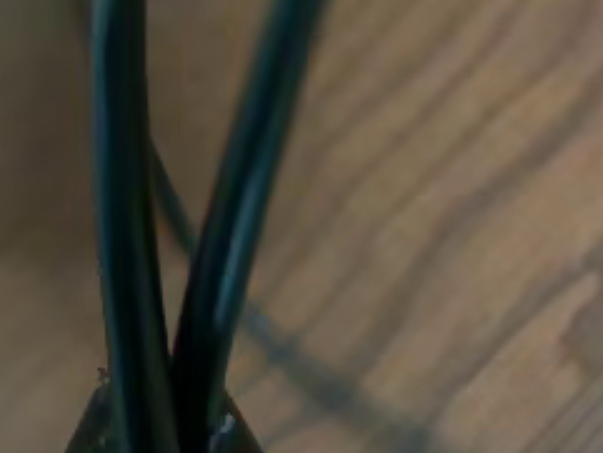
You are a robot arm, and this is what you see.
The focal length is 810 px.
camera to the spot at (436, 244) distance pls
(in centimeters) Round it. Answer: approx. 22 centimetres
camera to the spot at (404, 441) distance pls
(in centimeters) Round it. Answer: approx. 21 centimetres
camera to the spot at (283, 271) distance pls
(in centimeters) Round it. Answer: approx. 22 centimetres
